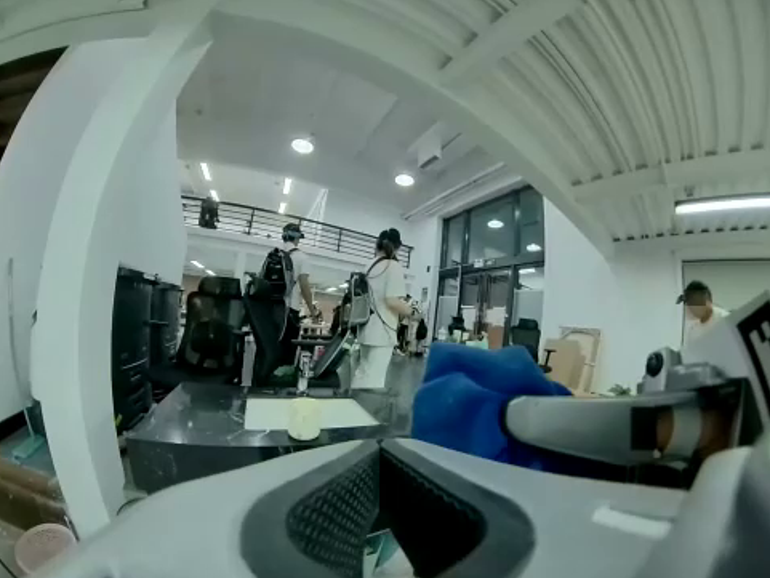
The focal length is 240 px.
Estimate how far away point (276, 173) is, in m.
5.792
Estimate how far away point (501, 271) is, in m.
5.512
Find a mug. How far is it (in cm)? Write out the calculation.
Location: (303, 420)
Opposite edges: (304, 397), (304, 441)
Apparent size = 441 − 397 = 44 px
Real size ≈ 11.6 cm
Depth = focal length × real size / apparent size = 240 × 11.6 / 44 = 63.3 cm
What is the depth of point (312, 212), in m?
6.788
